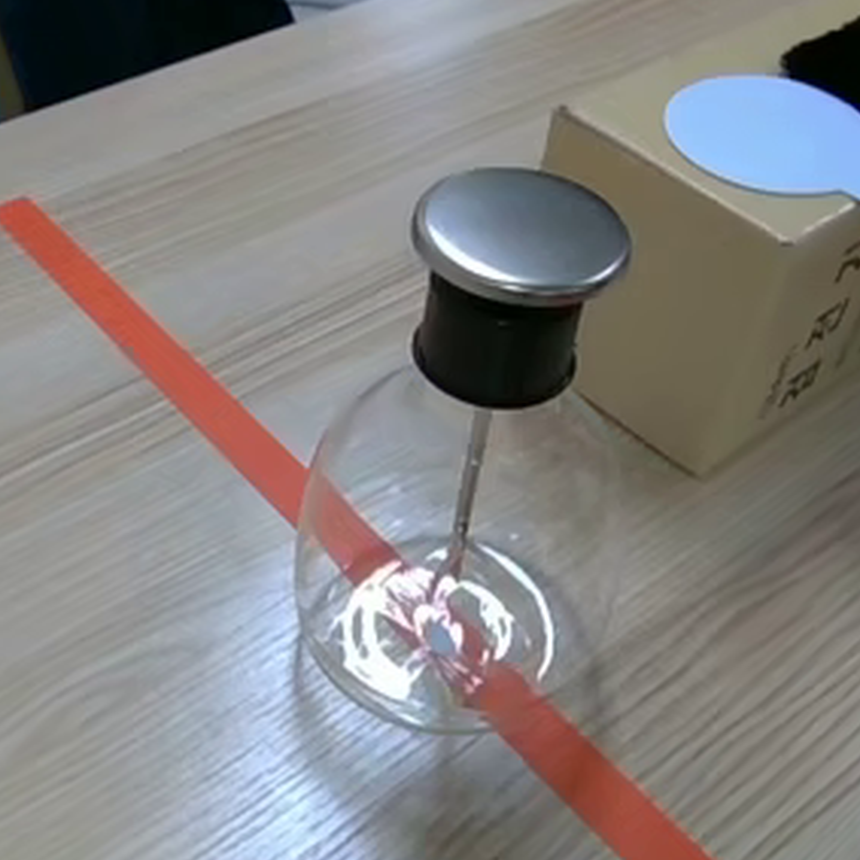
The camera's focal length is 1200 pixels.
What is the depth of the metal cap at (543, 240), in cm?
26.1
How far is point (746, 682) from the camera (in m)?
0.37
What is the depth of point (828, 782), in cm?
34.9
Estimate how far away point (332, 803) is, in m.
0.34
